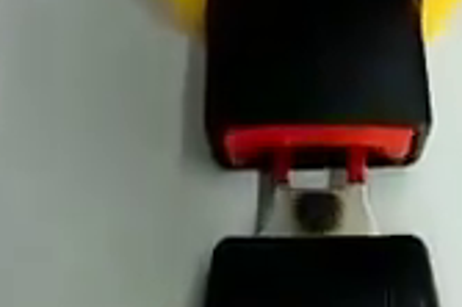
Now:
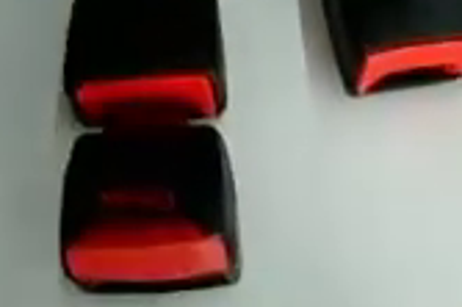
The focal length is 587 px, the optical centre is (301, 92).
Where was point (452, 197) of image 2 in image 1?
out of view
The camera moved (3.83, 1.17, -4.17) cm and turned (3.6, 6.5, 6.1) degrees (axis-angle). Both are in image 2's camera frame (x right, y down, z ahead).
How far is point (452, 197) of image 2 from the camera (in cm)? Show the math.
Same point in image 1: out of view, so can't triangulate
Depth ≈ 18.5 cm
